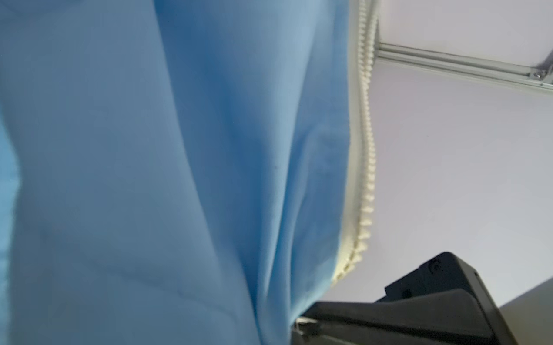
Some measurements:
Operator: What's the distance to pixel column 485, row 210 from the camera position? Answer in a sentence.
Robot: The camera sees pixel column 485, row 210 at a depth of 0.707 metres.
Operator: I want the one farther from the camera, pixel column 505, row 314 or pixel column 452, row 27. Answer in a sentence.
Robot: Given pixel column 505, row 314 and pixel column 452, row 27, the farther one from the lens is pixel column 452, row 27.
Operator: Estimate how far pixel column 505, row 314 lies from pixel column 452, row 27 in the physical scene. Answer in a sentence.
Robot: The distance of pixel column 452, row 27 from pixel column 505, row 314 is about 0.759 metres.
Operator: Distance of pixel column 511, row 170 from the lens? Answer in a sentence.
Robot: The range from the camera to pixel column 511, row 170 is 0.704 metres.
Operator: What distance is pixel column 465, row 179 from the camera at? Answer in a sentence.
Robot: Measured from the camera, pixel column 465, row 179 is 0.735 metres away.
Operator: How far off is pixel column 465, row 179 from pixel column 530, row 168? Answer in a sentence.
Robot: Measured in 3D, the distance from pixel column 530, row 168 to pixel column 465, row 179 is 0.127 metres.
